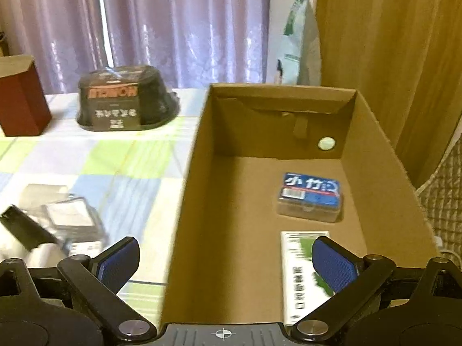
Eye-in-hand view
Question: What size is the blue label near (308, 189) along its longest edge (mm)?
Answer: Somewhere around 76 mm.

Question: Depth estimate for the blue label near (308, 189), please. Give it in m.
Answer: Depth: 0.380 m.

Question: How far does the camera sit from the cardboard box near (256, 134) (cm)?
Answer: About 44.7 cm.

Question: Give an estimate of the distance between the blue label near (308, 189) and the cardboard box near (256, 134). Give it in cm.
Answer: Roughly 11.9 cm.

